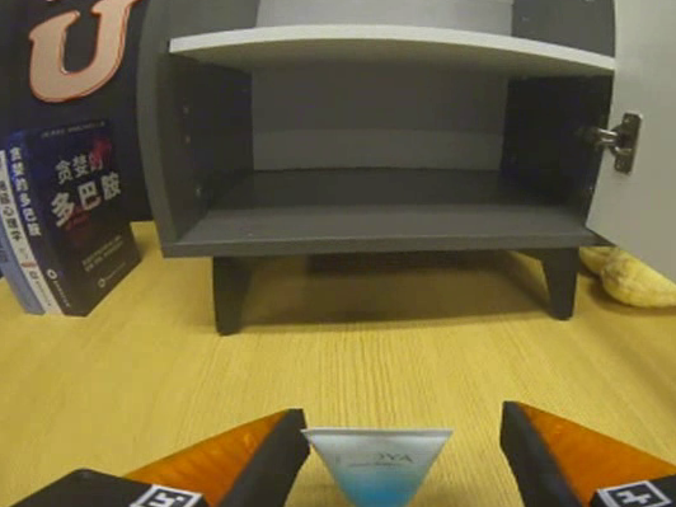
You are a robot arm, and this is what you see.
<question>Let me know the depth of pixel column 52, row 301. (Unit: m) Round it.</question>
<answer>0.40 metres.</answer>
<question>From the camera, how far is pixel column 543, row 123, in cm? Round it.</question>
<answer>47 centimetres.</answer>
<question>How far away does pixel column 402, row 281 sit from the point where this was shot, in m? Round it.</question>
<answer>0.44 metres.</answer>
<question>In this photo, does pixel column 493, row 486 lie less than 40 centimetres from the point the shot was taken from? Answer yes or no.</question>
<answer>Yes.</answer>
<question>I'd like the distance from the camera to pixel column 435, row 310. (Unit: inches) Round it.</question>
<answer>15 inches.</answer>
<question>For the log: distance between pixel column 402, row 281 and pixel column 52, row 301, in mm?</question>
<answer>412 millimetres.</answer>
